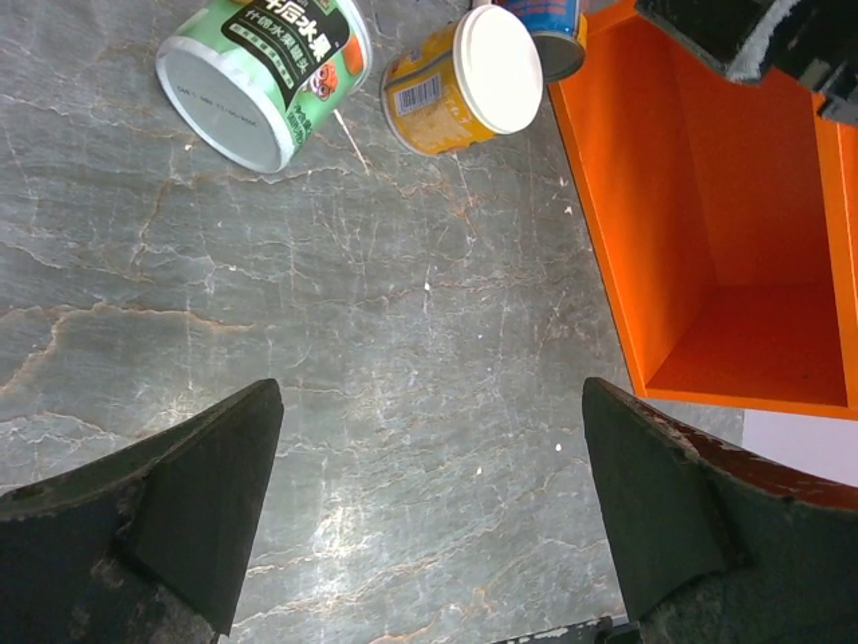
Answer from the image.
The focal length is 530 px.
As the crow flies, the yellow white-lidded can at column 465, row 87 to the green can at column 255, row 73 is 114 millimeters.
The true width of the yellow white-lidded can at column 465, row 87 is 63 millimeters.
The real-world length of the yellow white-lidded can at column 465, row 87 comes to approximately 94 millimeters.
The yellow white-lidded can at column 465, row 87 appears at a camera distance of 270 millimeters.
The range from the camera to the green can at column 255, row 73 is 198 millimeters.
